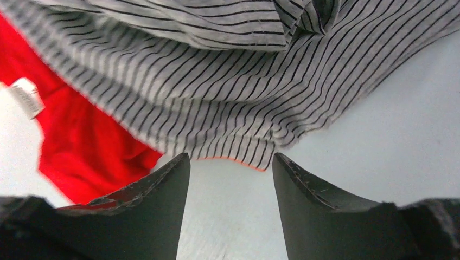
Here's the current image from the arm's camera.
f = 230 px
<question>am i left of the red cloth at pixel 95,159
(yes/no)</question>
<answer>No</answer>
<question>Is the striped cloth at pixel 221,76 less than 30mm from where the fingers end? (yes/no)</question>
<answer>No</answer>
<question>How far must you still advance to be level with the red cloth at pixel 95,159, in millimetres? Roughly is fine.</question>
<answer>The red cloth at pixel 95,159: 11mm.</answer>
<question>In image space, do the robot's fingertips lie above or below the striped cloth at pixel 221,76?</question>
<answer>The robot's fingertips appear below the striped cloth at pixel 221,76 in the photo.</answer>
